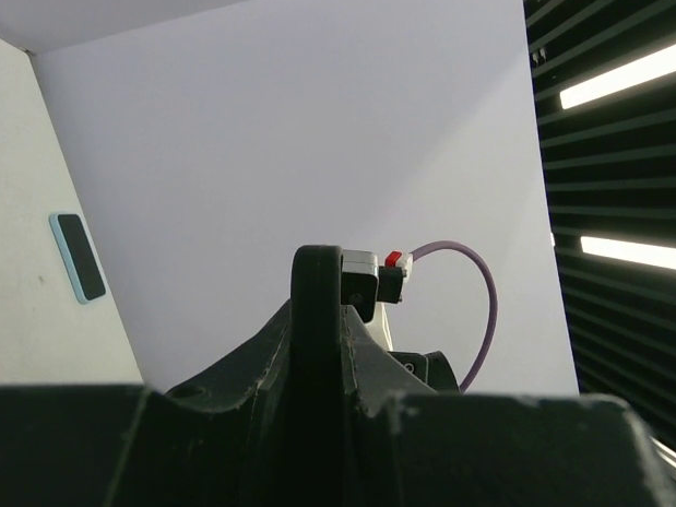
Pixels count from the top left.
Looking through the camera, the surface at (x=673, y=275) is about 84.9 in away.
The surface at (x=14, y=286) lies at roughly 21.5 in from the camera.
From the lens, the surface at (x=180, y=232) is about 33.1 in away.
